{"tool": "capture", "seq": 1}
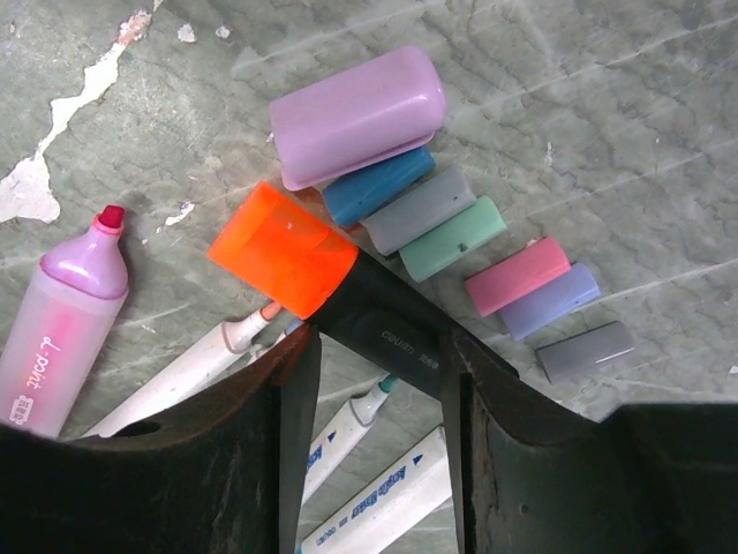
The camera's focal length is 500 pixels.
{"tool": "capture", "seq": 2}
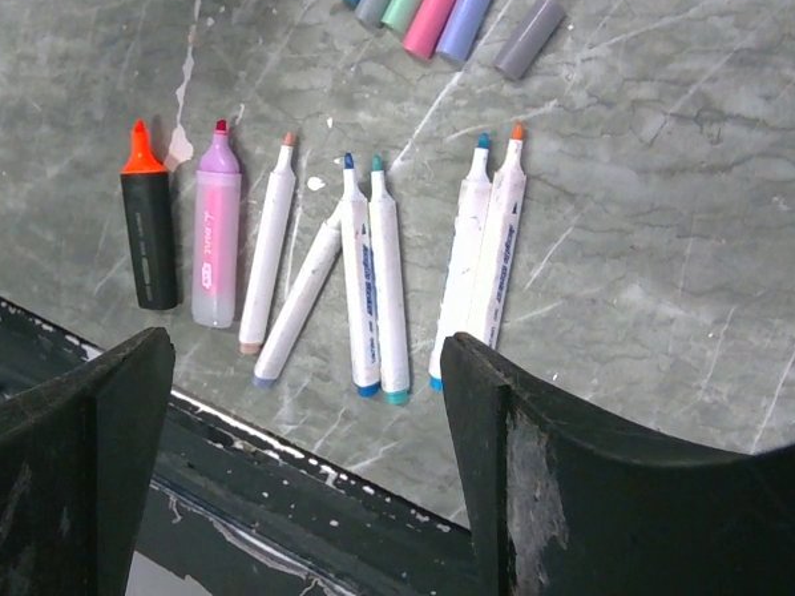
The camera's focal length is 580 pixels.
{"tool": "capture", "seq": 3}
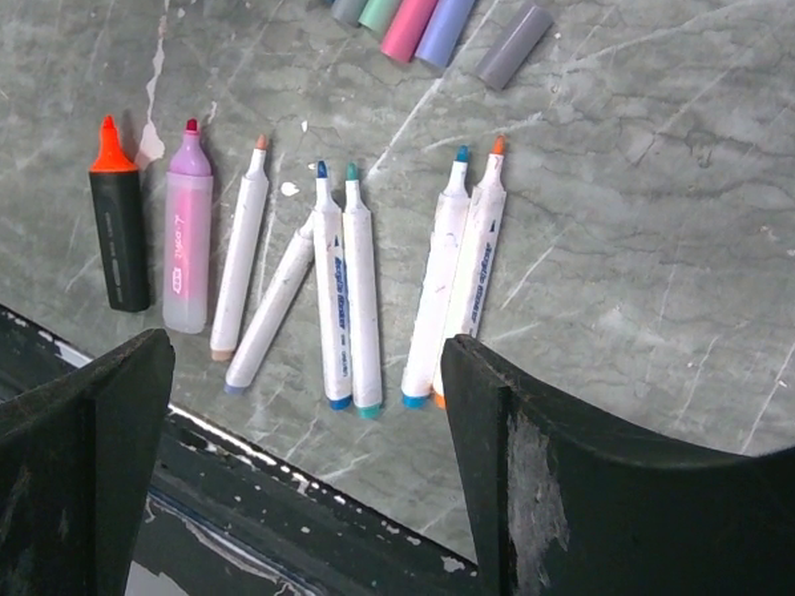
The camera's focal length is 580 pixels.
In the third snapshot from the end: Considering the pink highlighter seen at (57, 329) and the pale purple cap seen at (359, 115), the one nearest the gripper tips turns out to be the pale purple cap.
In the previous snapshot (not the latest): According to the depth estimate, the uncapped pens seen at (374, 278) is 10 in from the camera.
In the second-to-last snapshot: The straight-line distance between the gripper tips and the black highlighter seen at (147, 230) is 7 in.
